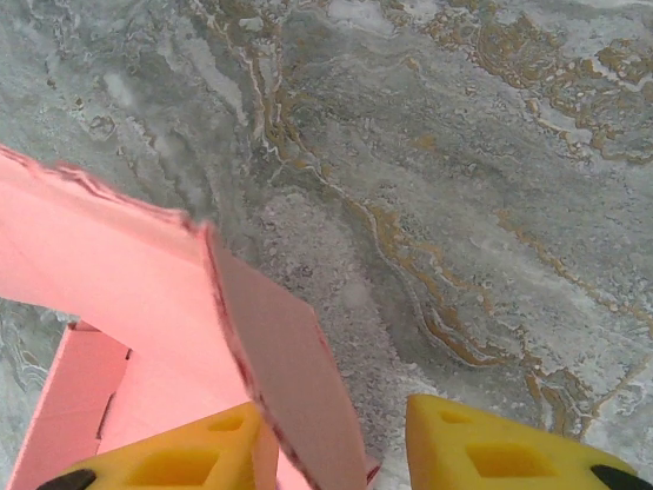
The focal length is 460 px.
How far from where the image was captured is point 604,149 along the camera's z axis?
17.4 cm

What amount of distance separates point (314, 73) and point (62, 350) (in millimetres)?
182

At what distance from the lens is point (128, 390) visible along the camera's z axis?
24.7 centimetres

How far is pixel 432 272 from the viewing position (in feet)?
0.639

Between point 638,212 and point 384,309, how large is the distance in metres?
0.105

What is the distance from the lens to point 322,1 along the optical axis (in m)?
0.235

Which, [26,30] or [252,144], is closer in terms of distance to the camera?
[252,144]

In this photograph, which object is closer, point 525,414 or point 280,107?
point 525,414

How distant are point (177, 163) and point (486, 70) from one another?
168mm

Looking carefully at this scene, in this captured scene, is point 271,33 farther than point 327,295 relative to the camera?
Yes

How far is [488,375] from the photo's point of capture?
0.592 feet

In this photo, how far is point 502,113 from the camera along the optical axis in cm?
19.1

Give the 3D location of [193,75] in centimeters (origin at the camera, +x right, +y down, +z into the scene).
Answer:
(-7.6, -9.6, 26.3)

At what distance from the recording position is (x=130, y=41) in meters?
0.287

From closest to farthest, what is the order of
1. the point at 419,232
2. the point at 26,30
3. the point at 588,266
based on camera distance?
the point at 588,266, the point at 419,232, the point at 26,30

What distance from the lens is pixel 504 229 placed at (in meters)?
0.185

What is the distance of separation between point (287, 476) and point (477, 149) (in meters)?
0.168

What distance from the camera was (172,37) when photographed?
27.3cm

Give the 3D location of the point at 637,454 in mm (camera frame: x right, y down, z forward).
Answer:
(109, 74, 157)

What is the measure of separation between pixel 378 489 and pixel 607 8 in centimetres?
21.8

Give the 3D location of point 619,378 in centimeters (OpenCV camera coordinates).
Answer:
(10.6, 4.8, 16.2)

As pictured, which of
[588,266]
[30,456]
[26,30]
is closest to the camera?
[588,266]

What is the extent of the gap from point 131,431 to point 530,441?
23.1 cm
